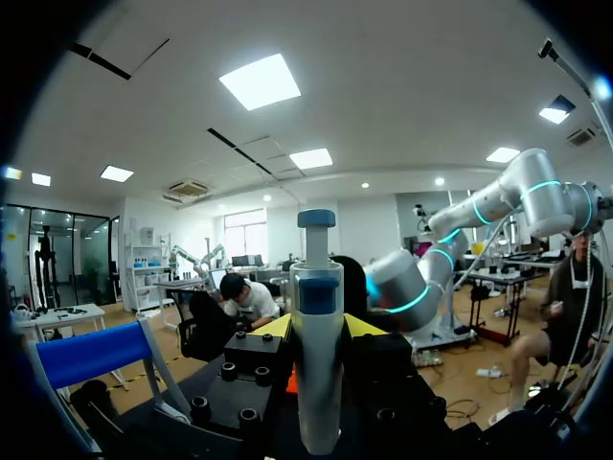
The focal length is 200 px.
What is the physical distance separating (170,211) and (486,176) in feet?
26.169

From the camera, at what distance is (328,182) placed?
410.6cm

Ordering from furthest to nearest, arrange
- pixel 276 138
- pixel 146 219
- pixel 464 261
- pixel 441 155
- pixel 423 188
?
1. pixel 423 188
2. pixel 464 261
3. pixel 146 219
4. pixel 441 155
5. pixel 276 138

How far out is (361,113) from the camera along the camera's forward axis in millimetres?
1974

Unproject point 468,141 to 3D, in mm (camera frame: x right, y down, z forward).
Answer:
(2401, -1556, 2251)

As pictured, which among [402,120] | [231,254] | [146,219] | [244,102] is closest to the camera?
[244,102]

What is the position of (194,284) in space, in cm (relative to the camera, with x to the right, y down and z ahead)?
(-189.0, 68.7, 271.3)

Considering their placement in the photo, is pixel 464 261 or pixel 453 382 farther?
pixel 464 261

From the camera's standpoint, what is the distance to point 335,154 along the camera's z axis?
3055 millimetres

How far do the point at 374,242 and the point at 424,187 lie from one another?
6.591 feet

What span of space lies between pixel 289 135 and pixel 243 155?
0.832 m

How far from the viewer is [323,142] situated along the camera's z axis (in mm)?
2648

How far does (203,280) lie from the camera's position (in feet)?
8.382

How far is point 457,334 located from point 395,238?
3665 millimetres

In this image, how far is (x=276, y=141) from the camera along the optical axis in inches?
97.67

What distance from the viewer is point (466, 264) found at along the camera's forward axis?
4.140m

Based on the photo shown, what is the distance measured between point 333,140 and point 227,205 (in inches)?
136.95

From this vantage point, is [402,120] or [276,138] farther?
[276,138]

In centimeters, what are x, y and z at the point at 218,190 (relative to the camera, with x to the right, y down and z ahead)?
(-215.6, -110.2, 404.3)

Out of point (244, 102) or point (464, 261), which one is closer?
point (244, 102)

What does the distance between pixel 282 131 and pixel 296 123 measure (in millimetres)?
248

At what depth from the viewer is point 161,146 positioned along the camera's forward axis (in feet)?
6.143

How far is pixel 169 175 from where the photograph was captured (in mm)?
2752
